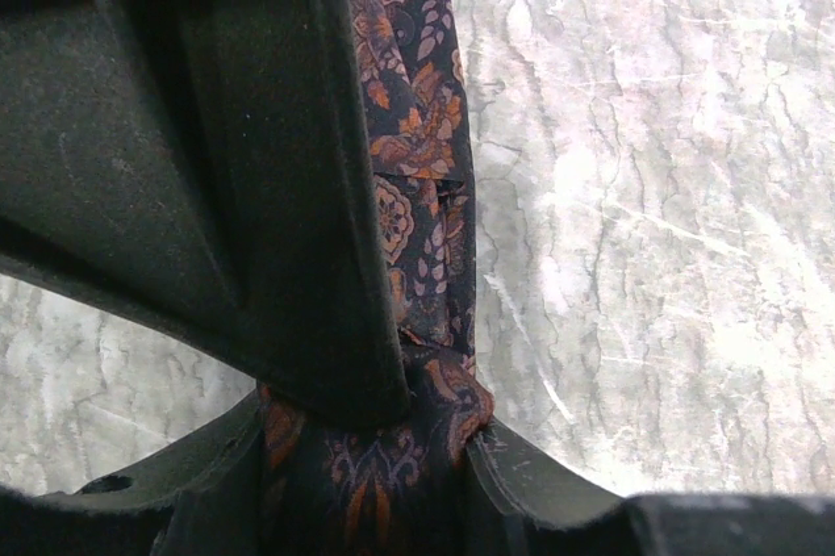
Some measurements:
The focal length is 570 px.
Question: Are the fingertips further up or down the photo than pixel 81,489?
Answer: up

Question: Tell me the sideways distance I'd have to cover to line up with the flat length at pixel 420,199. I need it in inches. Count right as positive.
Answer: +0.4

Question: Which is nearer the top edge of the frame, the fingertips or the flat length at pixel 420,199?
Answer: the flat length at pixel 420,199

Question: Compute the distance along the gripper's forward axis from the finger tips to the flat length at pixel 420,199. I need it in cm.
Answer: 1.3

